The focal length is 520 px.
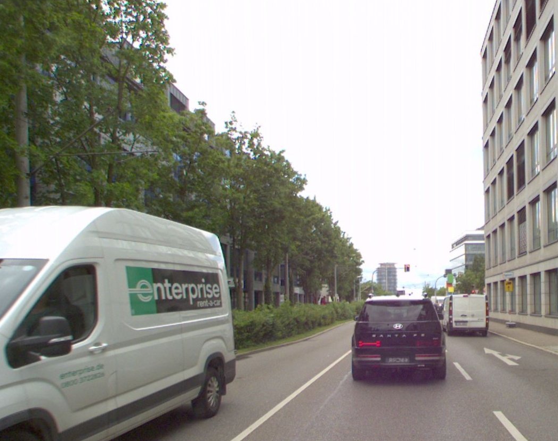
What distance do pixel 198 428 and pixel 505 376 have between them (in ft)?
20.4

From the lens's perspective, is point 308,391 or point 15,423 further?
point 308,391

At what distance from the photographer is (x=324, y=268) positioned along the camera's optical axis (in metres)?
66.2

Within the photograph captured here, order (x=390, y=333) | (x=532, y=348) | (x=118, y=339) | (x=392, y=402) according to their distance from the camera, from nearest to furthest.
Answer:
1. (x=118, y=339)
2. (x=392, y=402)
3. (x=390, y=333)
4. (x=532, y=348)

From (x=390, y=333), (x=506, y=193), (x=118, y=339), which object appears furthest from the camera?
(x=506, y=193)

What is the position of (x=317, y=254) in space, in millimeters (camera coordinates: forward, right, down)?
(61456, 4742, 3963)

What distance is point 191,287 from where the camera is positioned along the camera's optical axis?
733cm

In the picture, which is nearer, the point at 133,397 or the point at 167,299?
the point at 133,397

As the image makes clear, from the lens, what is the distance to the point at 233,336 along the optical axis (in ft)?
28.2

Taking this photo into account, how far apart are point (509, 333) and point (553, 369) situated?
40.8 ft

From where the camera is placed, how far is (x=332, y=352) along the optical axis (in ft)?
54.5

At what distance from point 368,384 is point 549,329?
48.3ft

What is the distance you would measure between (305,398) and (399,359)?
1.87 meters

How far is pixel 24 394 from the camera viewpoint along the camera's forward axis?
168 inches

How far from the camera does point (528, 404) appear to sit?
6.85 metres

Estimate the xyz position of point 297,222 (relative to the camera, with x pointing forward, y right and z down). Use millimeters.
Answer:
(44264, 1794, 185)

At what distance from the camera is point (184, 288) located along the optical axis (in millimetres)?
7073

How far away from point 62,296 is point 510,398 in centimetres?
626

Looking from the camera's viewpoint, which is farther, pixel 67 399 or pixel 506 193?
pixel 506 193

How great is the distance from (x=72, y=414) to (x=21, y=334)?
2.79 ft

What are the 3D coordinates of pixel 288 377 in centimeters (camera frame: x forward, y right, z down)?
(1108, 22, 335)

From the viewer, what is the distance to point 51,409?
4434 millimetres

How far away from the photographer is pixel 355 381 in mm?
9858
